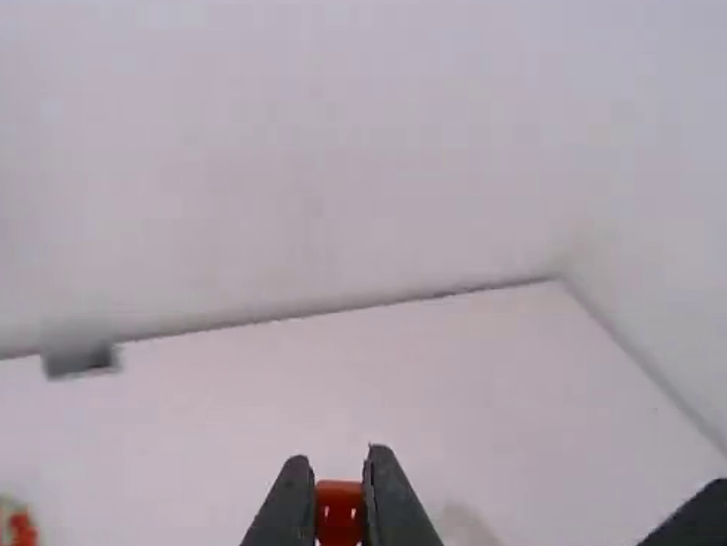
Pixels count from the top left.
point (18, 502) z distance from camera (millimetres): 406
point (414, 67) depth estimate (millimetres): 512
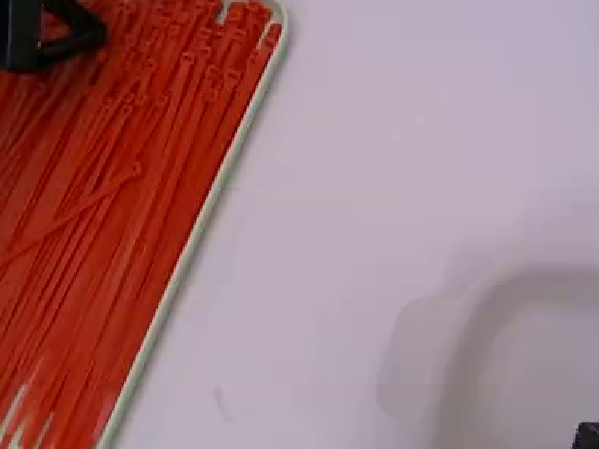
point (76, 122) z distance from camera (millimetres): 413
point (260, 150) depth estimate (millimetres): 380
